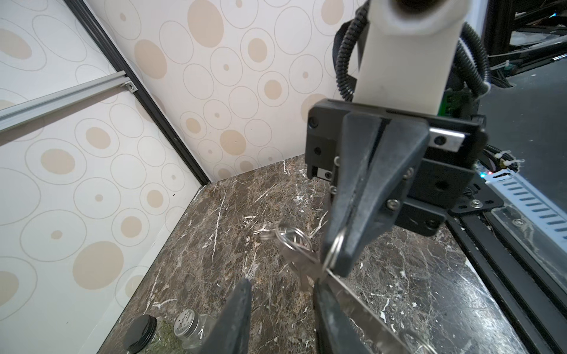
| sideways and up-down fingertip shift to the jar located at (150, 337) | Left 184 mm / down 230 mm. |
| the jar located at (150, 337) ahead of fingertips along the tool axis | 97 mm. |
